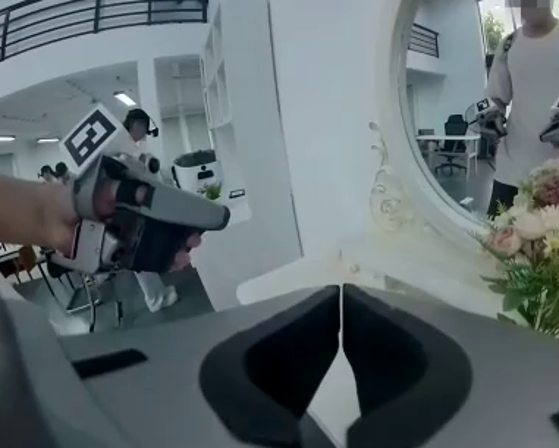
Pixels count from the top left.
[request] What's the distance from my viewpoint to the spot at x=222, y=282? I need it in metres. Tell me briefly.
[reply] About 1.26 m from the camera.
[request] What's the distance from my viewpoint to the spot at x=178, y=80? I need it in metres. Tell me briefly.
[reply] About 3.54 m from the camera.
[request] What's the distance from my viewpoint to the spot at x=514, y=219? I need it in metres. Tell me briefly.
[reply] About 0.16 m from the camera.
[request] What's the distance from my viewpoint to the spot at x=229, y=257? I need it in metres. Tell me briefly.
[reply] About 1.22 m from the camera.
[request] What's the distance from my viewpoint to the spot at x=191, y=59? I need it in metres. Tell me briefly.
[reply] About 2.58 m from the camera.
